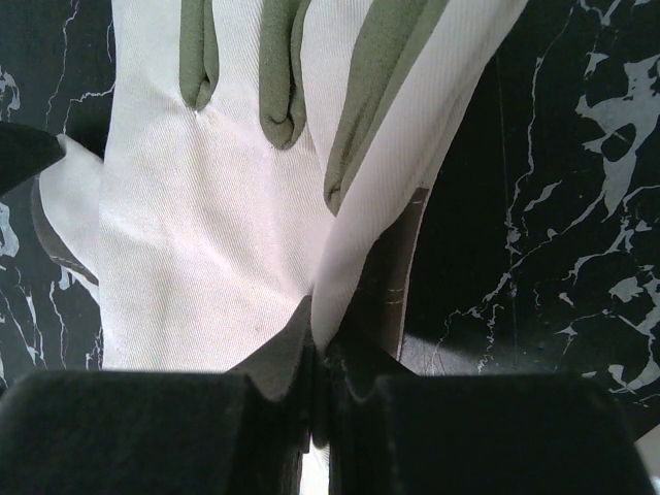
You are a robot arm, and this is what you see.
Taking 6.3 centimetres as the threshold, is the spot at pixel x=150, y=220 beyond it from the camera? yes
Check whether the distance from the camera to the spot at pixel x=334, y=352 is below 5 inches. yes
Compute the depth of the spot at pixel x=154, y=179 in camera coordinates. about 14.0 centimetres
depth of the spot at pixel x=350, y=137 about 10.3 centimetres
